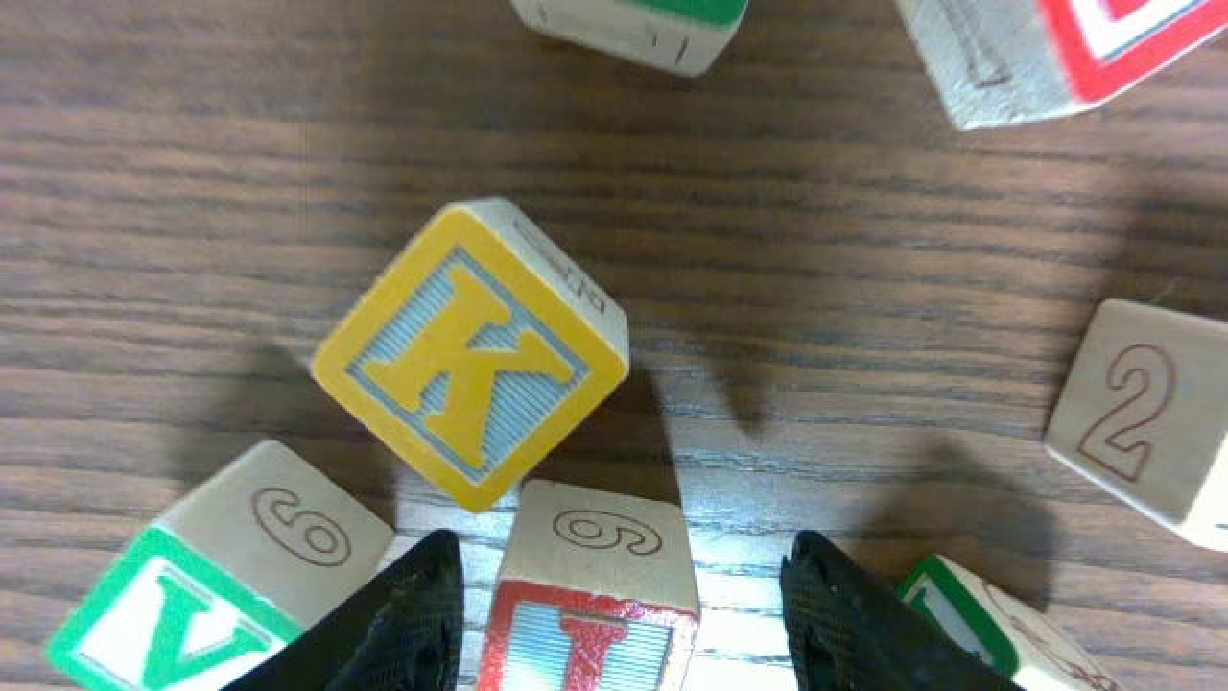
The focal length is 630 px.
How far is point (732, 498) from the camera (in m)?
0.12
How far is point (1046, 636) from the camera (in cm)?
10.7
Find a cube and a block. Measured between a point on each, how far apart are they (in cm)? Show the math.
Cube: pixel (595, 611), depth ≈ 8.7 cm
Block: pixel (474, 356), depth ≈ 7.7 cm
Gap across the image ≈ 3.9 cm
Depth gap = 8.7 − 7.7 = 1.0 cm
Total distance = √(gap across the image² + depth gap²) = √(3.9² + 1.0²) = 4.0 cm
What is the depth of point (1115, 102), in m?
0.10
